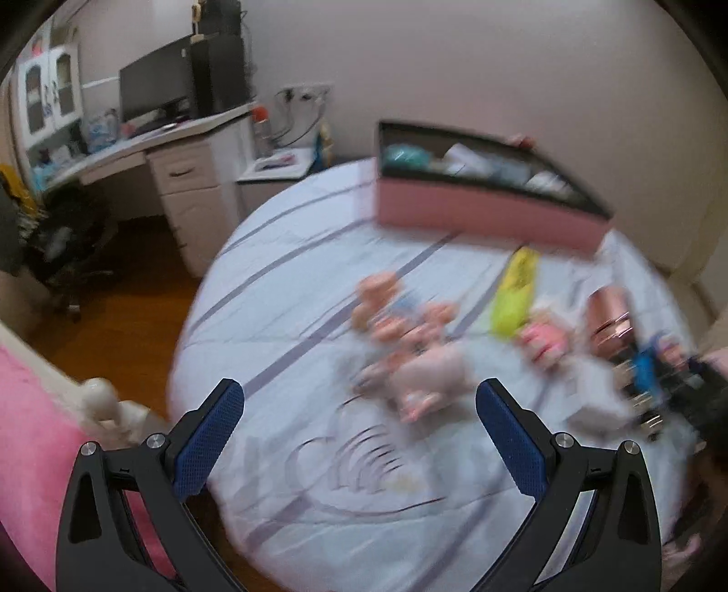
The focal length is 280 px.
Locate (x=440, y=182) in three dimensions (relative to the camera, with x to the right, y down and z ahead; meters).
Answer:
(0.071, -0.100, 0.219)

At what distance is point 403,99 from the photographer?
1.07m

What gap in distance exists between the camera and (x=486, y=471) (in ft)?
0.34

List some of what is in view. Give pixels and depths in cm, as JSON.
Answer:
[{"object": "desk", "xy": [150, 145], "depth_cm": 72.2}, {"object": "pink box", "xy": [478, 210], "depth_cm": 23.3}, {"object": "wooden floor", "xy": [127, 291], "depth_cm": 117.3}]

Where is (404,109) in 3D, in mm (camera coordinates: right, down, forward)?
(226, -909, 1101)

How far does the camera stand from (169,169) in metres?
0.81

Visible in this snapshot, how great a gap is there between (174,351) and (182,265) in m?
0.57

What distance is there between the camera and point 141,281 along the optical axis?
4.016 ft

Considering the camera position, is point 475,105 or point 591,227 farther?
point 475,105

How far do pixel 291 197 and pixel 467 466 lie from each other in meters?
0.28

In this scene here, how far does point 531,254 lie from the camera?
21.2cm

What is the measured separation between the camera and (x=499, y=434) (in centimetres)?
8.3

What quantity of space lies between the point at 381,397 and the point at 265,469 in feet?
0.22

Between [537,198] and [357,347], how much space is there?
0.22 m

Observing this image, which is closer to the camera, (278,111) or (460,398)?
(460,398)

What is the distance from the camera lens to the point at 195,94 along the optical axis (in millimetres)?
756

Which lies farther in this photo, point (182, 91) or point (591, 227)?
point (182, 91)

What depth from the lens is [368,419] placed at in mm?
126
